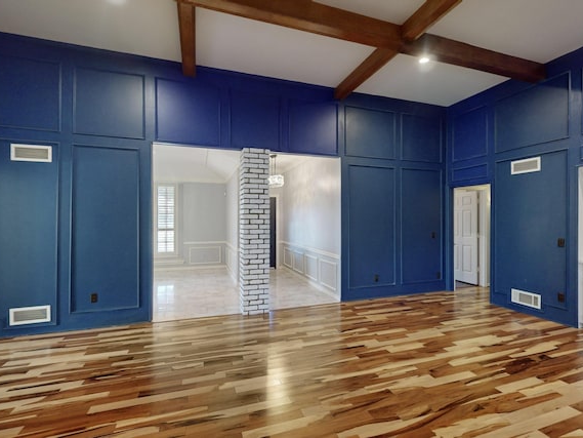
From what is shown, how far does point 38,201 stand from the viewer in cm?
374

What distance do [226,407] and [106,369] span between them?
4.47ft

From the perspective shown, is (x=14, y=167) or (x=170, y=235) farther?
(x=170, y=235)

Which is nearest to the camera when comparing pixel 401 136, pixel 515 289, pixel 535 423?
pixel 535 423

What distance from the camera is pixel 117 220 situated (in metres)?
4.04

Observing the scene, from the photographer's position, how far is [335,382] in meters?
2.54

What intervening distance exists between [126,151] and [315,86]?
9.72ft

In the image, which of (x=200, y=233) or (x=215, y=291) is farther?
(x=200, y=233)

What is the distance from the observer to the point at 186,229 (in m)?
9.07

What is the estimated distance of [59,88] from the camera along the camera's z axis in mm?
3820

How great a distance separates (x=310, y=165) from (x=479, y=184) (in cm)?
321

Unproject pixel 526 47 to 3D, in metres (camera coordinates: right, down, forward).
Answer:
(2.95, -2.15, 3.75)

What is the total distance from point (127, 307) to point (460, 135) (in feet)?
19.9

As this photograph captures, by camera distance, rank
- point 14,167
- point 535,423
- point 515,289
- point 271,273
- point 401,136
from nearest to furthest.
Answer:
point 535,423, point 14,167, point 515,289, point 401,136, point 271,273

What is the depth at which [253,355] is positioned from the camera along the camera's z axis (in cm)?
307

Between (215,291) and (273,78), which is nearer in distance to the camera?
(273,78)

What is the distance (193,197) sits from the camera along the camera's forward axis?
30.0ft

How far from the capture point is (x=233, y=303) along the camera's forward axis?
5.01m

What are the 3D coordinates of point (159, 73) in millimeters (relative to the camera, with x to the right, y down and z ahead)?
(-1799, -1984, 4183)

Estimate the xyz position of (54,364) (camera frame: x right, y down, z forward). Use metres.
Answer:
(-2.25, 1.38, 2.94)

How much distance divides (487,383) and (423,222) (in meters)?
3.48

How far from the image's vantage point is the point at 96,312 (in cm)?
394

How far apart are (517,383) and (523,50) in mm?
3921
